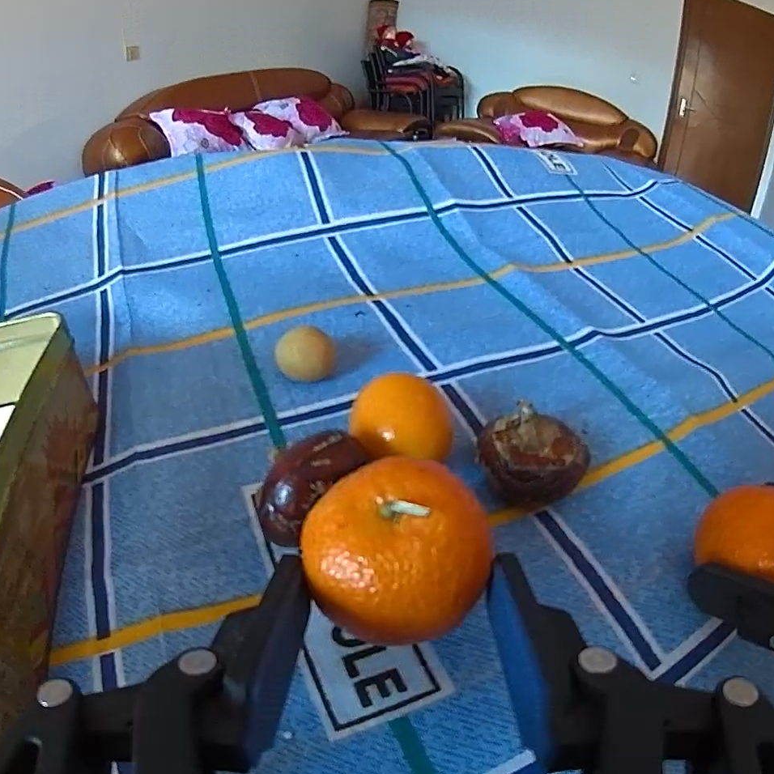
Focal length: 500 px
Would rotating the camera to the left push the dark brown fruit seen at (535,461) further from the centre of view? yes
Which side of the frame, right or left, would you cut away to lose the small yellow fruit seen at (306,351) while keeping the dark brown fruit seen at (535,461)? left
